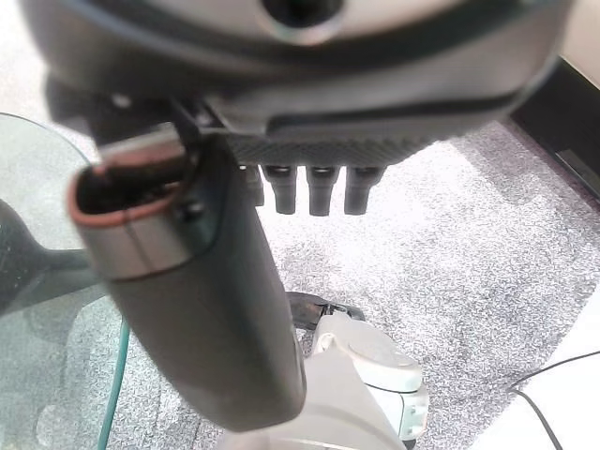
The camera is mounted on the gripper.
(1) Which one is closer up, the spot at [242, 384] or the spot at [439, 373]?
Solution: The spot at [242, 384]
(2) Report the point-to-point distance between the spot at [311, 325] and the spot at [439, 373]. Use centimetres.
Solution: Around 27.3 cm
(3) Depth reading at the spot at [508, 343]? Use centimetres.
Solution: Around 56.6 cm
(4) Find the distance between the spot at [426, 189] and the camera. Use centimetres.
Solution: Around 62.6 cm
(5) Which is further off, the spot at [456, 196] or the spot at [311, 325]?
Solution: The spot at [456, 196]
